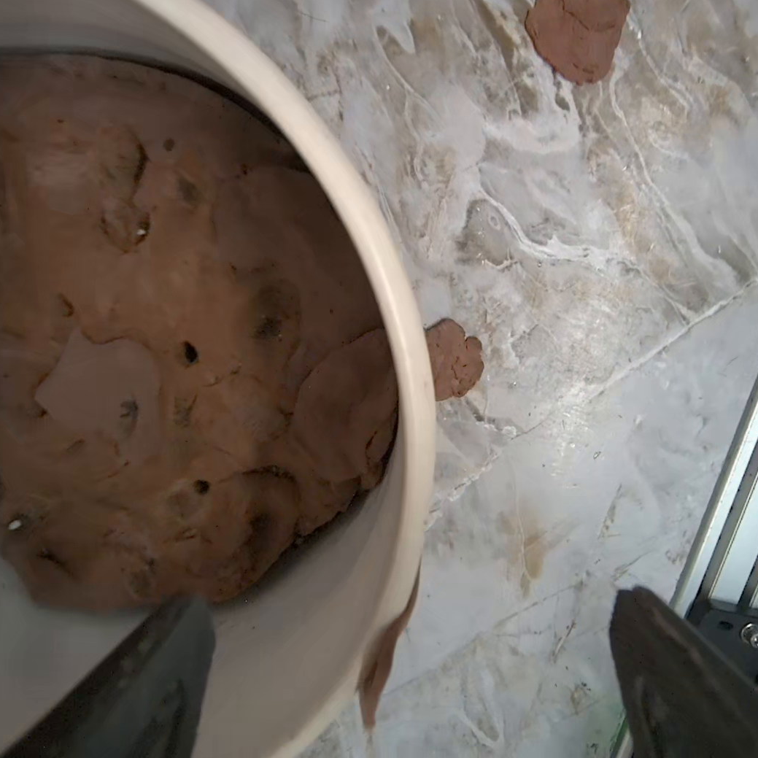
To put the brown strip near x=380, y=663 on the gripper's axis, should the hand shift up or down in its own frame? down
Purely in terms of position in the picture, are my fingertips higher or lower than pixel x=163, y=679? higher
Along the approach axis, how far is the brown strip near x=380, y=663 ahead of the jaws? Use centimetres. 0.9cm
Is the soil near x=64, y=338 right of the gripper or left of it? left
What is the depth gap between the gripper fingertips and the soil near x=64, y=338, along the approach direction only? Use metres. 0.076m
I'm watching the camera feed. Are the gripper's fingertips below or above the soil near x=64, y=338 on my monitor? below
